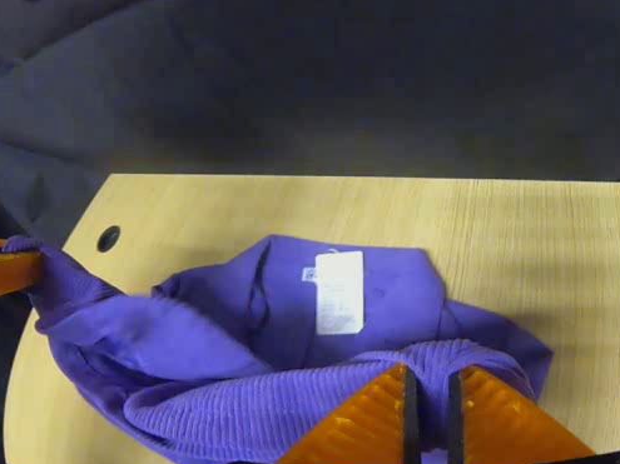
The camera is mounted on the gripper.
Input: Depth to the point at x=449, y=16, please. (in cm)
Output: roughly 19.7 centimetres
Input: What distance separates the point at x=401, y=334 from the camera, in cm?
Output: roughly 32.1 centimetres
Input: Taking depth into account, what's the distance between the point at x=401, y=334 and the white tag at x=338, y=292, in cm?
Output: roughly 7.8 centimetres
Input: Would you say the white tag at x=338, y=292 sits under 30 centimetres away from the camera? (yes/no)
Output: no
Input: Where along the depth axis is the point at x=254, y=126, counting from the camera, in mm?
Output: roughly 399 millimetres
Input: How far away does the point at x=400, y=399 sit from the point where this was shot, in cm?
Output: roughly 11.3 centimetres
